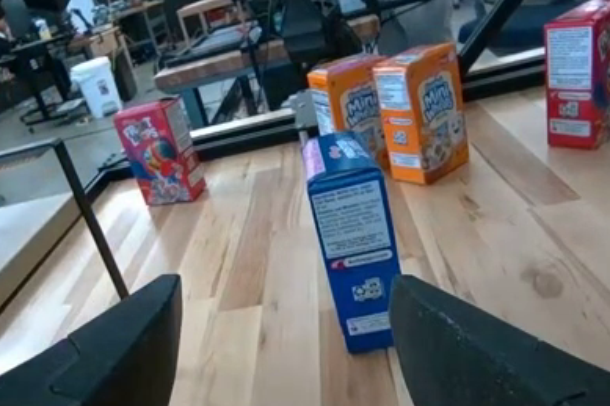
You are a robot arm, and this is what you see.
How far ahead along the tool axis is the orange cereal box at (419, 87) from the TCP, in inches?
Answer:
roughly 15.2 in
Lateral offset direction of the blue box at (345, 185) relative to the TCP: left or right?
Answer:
right
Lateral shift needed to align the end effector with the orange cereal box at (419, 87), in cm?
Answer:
14.9 cm to the right
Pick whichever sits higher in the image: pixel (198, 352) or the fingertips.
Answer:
the fingertips
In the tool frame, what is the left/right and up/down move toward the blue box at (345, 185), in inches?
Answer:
1.7 in to the right; 1.0 in down
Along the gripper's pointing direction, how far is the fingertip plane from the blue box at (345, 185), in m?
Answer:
roughly 0.167 m
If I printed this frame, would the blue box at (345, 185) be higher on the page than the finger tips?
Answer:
yes
